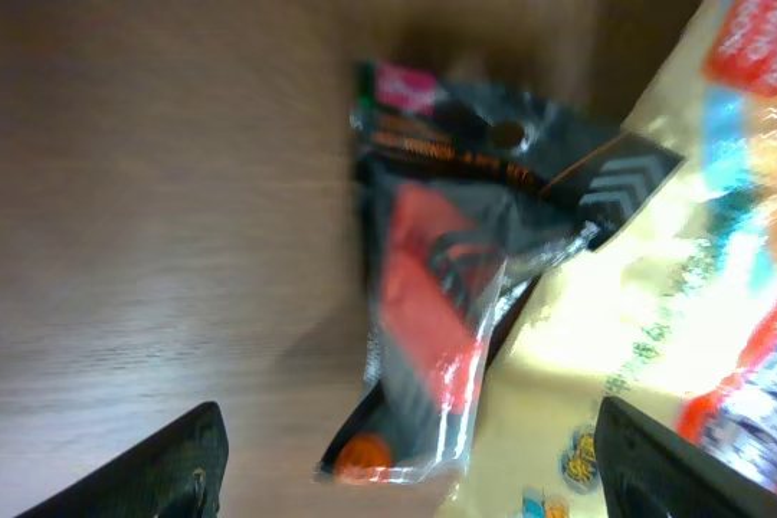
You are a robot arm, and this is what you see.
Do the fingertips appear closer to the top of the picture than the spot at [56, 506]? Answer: Yes.
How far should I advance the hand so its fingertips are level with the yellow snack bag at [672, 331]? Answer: Approx. 4cm.
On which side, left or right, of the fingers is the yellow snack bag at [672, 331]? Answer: That's right.
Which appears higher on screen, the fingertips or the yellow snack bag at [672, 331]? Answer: In the photo, the yellow snack bag at [672, 331] appears higher than the fingertips.
